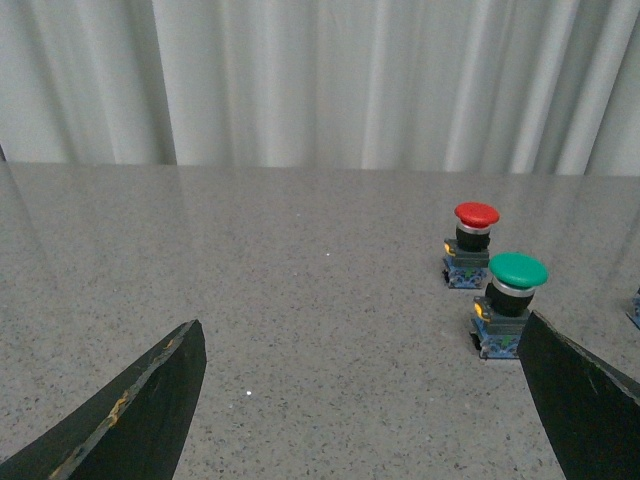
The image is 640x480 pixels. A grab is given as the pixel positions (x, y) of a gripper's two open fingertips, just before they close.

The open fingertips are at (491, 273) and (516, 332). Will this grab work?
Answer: Yes

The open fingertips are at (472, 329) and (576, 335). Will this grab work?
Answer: No

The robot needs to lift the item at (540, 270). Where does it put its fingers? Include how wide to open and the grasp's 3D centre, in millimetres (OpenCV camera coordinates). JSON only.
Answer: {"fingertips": [[470, 300], [546, 301]], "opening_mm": 57, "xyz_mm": [138, 40, 291]}

